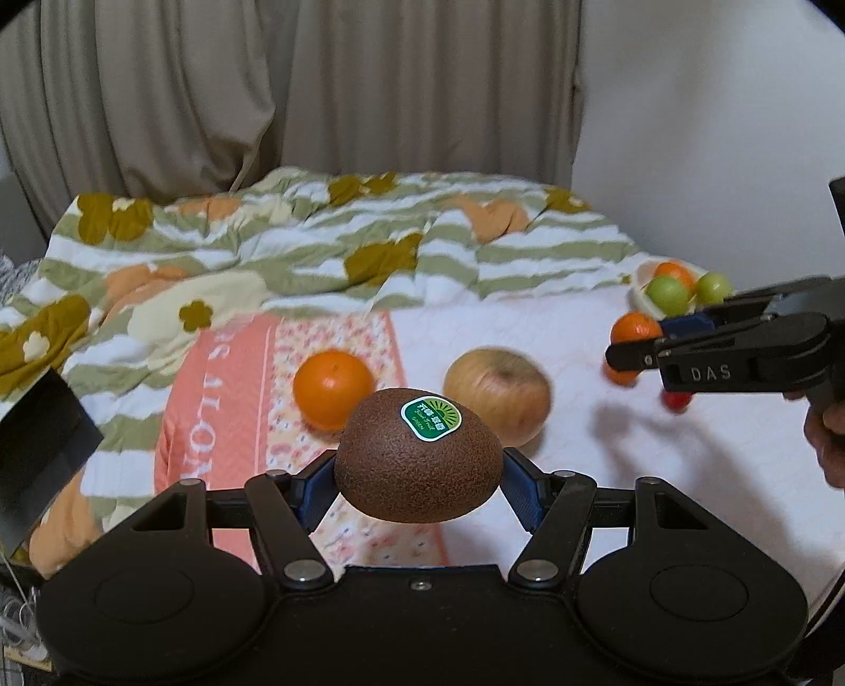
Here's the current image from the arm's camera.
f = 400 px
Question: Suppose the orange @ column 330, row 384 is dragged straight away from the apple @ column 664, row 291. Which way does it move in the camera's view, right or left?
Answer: Left.

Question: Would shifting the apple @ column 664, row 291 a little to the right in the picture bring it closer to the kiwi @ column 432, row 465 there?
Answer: No.

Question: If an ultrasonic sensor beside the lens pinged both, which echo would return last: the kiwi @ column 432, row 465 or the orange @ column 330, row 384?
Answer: The orange.

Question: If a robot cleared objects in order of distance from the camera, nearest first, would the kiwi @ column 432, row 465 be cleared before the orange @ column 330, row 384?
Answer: Yes.

